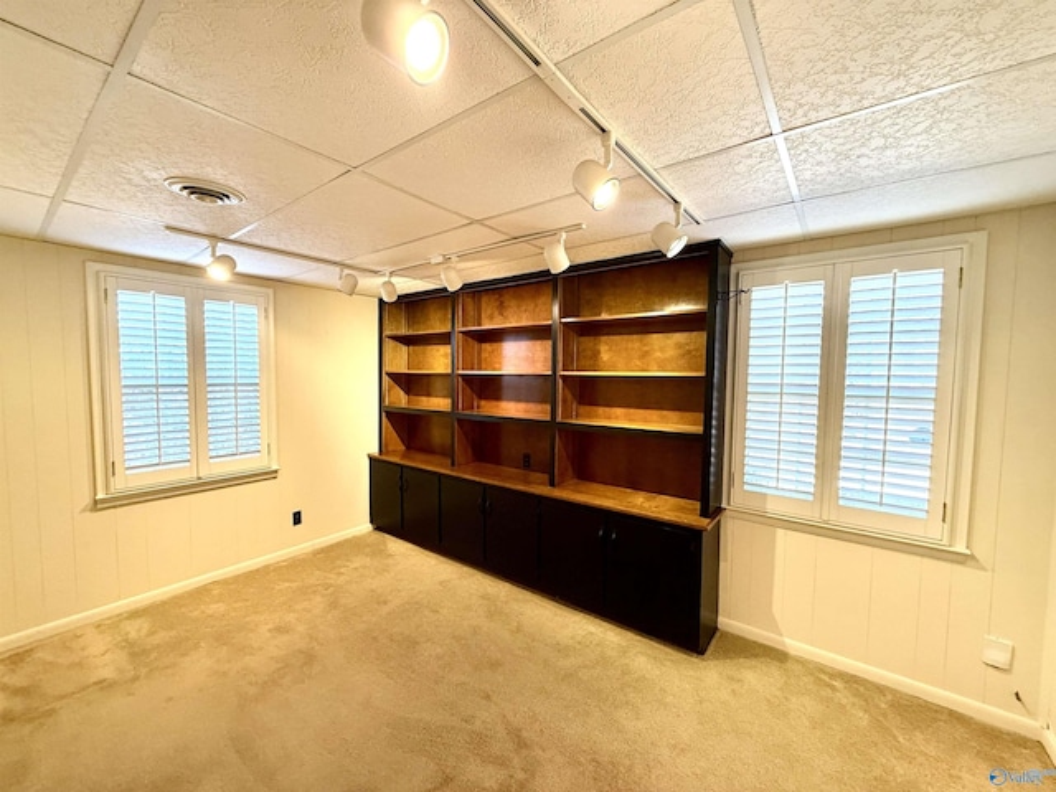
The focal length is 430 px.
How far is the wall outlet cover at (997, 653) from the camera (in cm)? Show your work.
Edge pixels: (997, 637), (997, 670)
Physical size ≈ 15.5 cm
Apparent size = 670 - 637 = 33 px
Distance = focal length · physical size / apparent size = 430 · 15.5 / 33 = 202.0 cm
